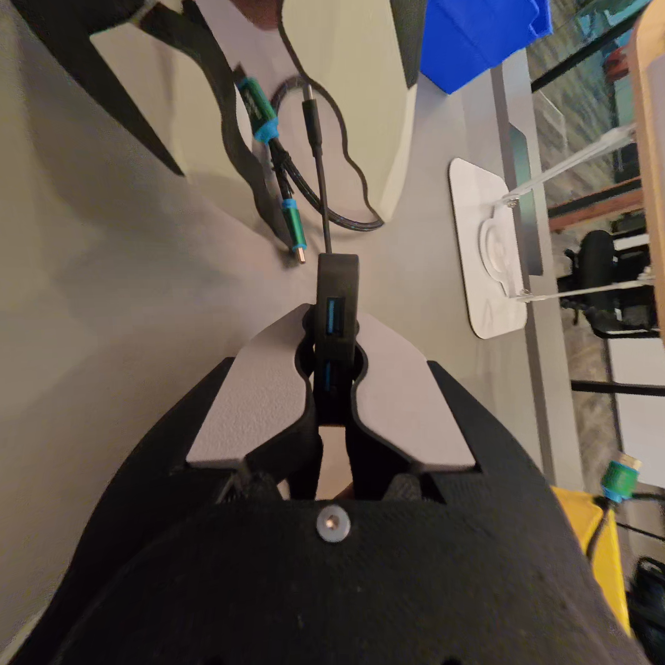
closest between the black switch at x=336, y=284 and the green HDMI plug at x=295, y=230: the black switch
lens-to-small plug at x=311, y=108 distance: 7 inches
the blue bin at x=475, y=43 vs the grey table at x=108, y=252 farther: the blue bin
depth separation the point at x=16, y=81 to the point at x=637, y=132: 5 inches
